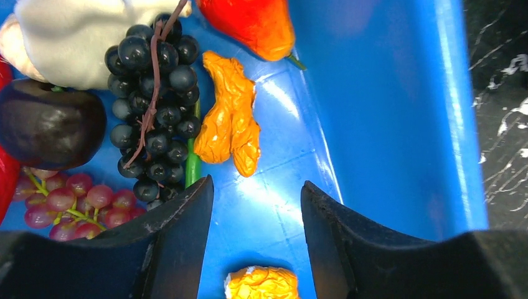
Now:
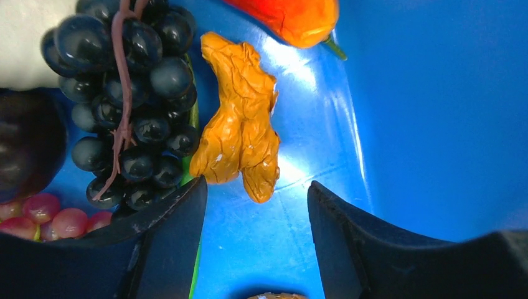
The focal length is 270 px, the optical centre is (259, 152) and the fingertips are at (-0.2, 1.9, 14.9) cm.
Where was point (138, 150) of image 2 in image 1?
[157, 131]
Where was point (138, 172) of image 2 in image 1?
[157, 147]
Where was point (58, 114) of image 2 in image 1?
[103, 108]
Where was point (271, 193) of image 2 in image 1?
[255, 169]
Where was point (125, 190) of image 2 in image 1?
[145, 165]
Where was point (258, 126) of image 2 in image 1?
[243, 116]
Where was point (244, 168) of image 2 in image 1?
[233, 148]
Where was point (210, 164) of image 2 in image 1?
[208, 143]
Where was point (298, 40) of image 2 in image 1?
[268, 54]
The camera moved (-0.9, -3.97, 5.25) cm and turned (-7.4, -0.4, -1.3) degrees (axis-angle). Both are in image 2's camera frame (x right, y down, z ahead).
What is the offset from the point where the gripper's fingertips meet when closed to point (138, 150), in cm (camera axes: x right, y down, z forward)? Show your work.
Same point in image 1: (157, 131)
Lens distortion: small
With the camera's turn undone = (157, 131) rotated by (7.4, 0.4, 1.3) degrees = (158, 93)
Shift in y = 93 - 150 = -57 px
Pixels from centre = 93 - 152 = -59 px
Depth = (focal length * move down - pixels from centre * move ahead) / shift = (270 * (-3.97) - (-59) * 5.25) / (-57) = (-1071.9 - (-309.75)) / (-57) = -762.15 / (-57) = 13.4 cm
Right of the camera = (x - centre x) * depth / focal length = (138 - 259) * 13.4 / 270 = -6.0 cm
Down from the camera = (y - centre y) * depth / focal length = (150 - 152) * 13.4 / 270 = -0.1 cm
From the fingertips = (right, down, depth) - fingertips = (-6.0, -0.1, 13.4) - (-0.2, 1.9, 14.9) = (-5.8, -2.0, -1.5) cm
Between the fingers? no
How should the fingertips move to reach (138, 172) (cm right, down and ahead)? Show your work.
Same point in image 1: (157, 147)
Lens distortion: small
With the camera's turn undone = (157, 147) rotated by (7.4, 0.4, 1.3) degrees = (159, 110)
Shift in y = 110 - 172 = -62 px
Pixels from centre = 110 - 152 = -42 px
Depth = (focal length * move down - pixels from centre * move ahead) / shift = (270 * (-3.97) - (-42) * 5.25) / (-62) = (-1071.9 - (-220.5)) / (-62) = -851.4 / (-62) = 13.7 cm
Right of the camera = (x - centre x) * depth / focal length = (138 - 259) * 13.7 / 270 = -6.1 cm
Down from the camera = (y - centre y) * depth / focal length = (172 - 152) * 13.7 / 270 = 1.0 cm
From the fingertips = (right, down, depth) - fingertips = (-6.1, 1.0, 13.7) - (-0.2, 1.9, 14.9) = (-5.9, -0.9, -1.2) cm
Between the fingers? no
